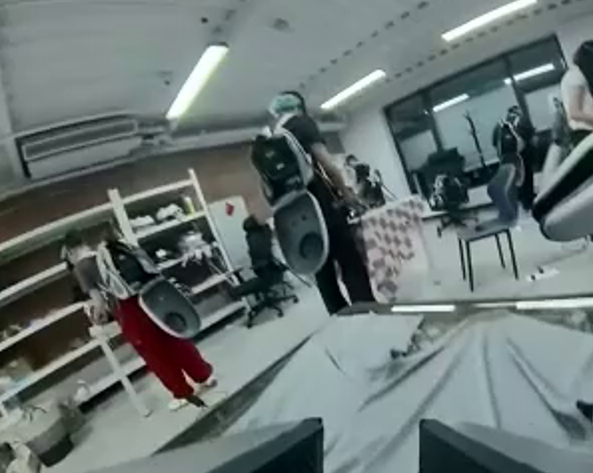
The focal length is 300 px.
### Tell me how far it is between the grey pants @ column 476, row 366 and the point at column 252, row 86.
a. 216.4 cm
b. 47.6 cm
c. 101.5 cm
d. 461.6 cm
d.

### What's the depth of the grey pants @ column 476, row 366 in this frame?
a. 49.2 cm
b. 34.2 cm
b.

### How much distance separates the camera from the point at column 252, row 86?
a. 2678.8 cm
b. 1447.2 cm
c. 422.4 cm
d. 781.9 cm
c.

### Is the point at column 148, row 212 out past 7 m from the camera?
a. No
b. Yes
a.

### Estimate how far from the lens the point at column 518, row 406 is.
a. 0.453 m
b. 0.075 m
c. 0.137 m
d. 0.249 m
d.

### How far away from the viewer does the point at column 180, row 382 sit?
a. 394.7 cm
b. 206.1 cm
b.

